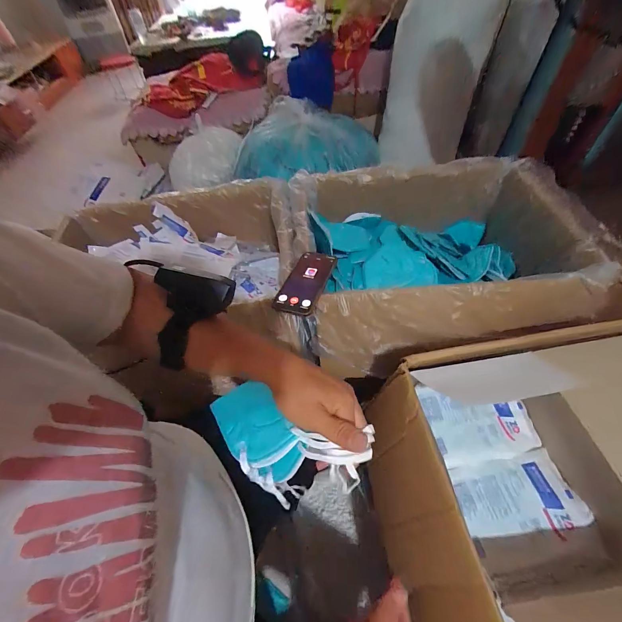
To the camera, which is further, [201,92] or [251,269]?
[201,92]

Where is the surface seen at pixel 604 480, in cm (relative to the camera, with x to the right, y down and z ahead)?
(40.0, 23.2, 41.3)

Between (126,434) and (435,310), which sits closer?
(126,434)

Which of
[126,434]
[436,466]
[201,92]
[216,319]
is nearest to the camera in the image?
[126,434]

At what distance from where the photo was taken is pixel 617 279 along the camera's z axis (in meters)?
0.541

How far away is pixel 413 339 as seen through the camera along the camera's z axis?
57.7 centimetres

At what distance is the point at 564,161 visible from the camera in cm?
76.2

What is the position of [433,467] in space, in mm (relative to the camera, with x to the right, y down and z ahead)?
(159, 203, 393)

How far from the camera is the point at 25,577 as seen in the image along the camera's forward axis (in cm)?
14.4

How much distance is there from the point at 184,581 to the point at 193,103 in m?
1.876

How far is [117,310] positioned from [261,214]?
611 mm

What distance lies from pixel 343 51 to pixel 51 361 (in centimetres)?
181.6

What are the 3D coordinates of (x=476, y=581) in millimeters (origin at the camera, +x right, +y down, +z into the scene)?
(174, 285, 319)

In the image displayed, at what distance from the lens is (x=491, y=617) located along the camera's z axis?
303 millimetres

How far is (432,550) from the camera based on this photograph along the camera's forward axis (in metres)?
0.361

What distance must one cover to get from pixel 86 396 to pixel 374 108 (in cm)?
215.8

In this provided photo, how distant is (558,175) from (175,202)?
3.279ft

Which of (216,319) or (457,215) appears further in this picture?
(457,215)

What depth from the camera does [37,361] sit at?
179mm

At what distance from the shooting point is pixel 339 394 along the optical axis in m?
0.275

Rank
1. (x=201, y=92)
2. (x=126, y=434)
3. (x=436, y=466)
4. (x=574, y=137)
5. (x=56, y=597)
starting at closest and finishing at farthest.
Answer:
(x=56, y=597) < (x=126, y=434) < (x=436, y=466) < (x=574, y=137) < (x=201, y=92)

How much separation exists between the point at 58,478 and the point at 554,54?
168.6cm

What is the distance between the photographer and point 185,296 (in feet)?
0.962
